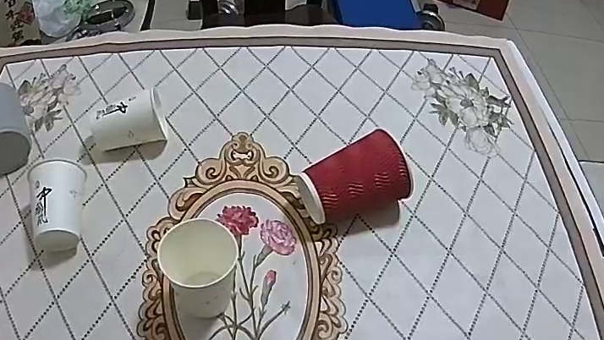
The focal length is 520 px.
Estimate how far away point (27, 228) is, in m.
0.592
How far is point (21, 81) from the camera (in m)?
0.747
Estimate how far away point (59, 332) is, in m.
0.519
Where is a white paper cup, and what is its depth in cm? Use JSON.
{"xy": [199, 254], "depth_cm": 49.0}
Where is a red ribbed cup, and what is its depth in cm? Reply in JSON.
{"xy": [368, 174], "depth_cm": 57.4}
